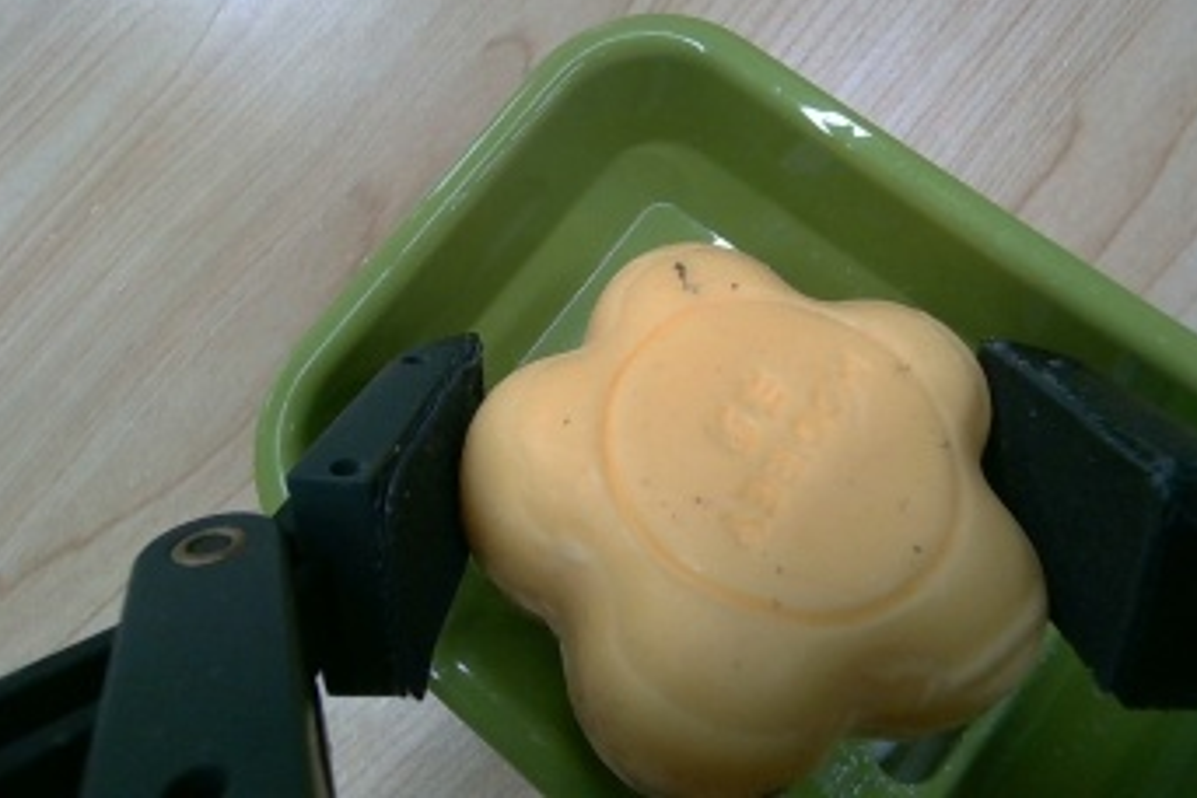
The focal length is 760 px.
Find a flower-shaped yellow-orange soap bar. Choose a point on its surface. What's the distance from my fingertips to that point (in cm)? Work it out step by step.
Where the fingertips would meet: pixel (719, 391), depth: about 11.2 cm
Flower-shaped yellow-orange soap bar: pixel (736, 512), depth: about 6.8 cm
Forward = object depth - fingertip depth = 6.8 - 11.2 = -4.4 cm
Right of the fingertips: about -0.2 cm
Down from the fingertips: about 1.0 cm
Straight-line distance = sqrt(forward^2 + right^2 + down^2) = sqrt((-4.4)^2 + (-0.2)^2 + 1.0^2) = 4.5 cm
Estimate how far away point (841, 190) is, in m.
0.104
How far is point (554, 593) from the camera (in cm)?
7.0
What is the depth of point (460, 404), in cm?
8.4
